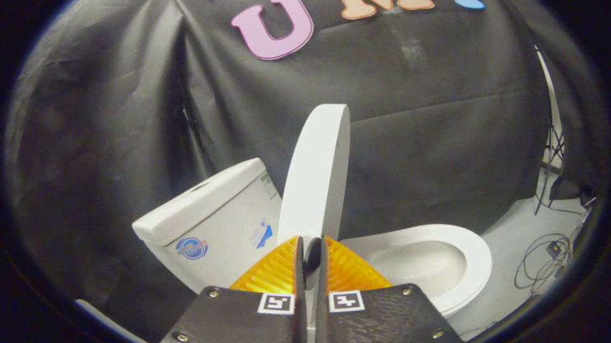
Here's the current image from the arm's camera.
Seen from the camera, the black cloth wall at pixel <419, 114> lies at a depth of 46 centimeters.
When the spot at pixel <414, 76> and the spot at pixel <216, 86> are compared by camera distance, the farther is the spot at pixel <216, 86>.
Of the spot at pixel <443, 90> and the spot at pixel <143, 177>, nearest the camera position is the spot at pixel <443, 90>.
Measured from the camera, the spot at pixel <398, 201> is 56 centimeters away.
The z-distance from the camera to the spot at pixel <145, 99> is 48 centimeters.
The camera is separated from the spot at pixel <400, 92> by 45 centimeters.
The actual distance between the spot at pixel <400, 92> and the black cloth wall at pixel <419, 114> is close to 8 centimeters.
